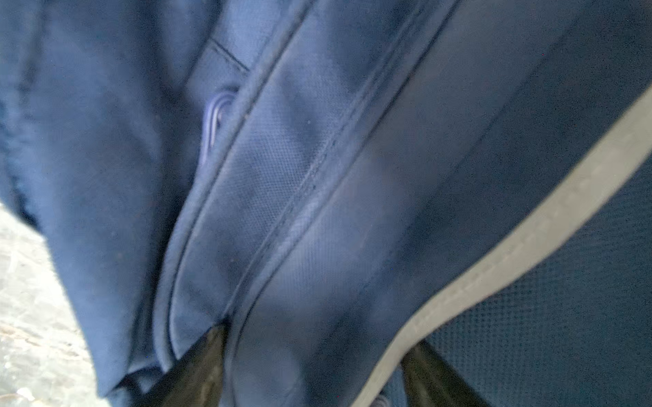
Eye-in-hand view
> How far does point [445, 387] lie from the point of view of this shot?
2.5 inches
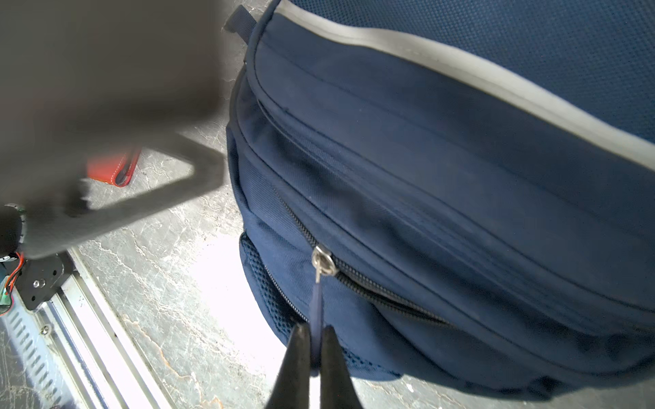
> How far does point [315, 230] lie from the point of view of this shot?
4.4 inches
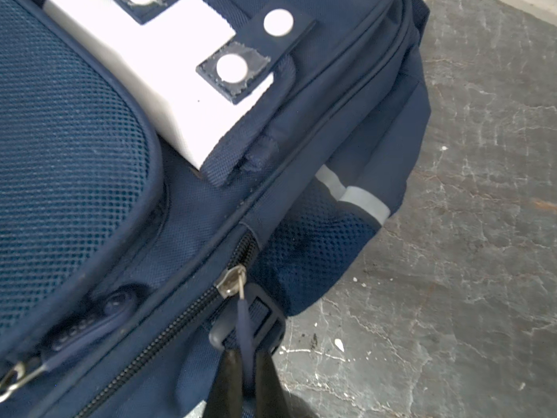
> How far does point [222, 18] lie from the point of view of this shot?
4.9 inches
